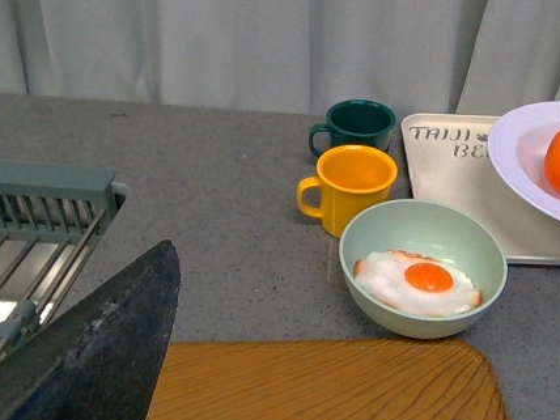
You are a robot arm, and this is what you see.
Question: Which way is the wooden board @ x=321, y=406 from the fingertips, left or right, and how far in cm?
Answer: 2.6 centimeters left

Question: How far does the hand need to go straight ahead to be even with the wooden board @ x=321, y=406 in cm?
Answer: 14.8 centimeters

